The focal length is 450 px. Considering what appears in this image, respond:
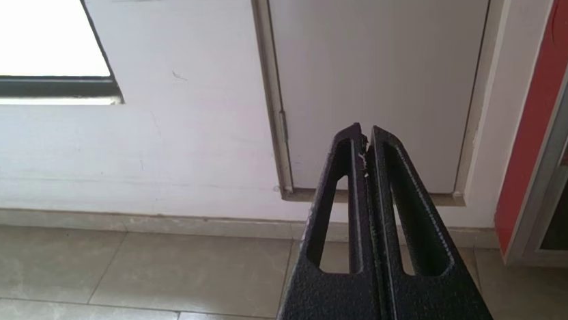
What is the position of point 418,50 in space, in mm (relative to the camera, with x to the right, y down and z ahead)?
(332, -271, 1064)

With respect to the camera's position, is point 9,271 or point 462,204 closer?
point 462,204

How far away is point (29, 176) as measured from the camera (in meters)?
1.581

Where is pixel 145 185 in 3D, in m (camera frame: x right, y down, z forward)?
(-0.451, 0.083, 1.507)

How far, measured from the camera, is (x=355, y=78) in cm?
114.8

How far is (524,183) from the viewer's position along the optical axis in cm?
103.6

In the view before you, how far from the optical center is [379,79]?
113.5cm

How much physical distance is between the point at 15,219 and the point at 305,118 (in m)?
1.202

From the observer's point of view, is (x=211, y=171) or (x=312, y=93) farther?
(x=211, y=171)

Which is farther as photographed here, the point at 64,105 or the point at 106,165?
the point at 106,165

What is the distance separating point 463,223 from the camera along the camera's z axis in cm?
137.3

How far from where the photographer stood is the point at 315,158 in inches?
53.25

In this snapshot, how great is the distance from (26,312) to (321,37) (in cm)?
125.8

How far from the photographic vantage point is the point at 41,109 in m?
1.367

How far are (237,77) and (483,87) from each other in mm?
633

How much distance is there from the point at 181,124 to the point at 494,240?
103.3cm

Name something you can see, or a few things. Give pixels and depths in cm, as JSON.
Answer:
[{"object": "floor", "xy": [93, 292], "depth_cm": 149.0}, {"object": "plain white door", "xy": [379, 46], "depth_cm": 107.5}]

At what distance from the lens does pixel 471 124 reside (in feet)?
3.841
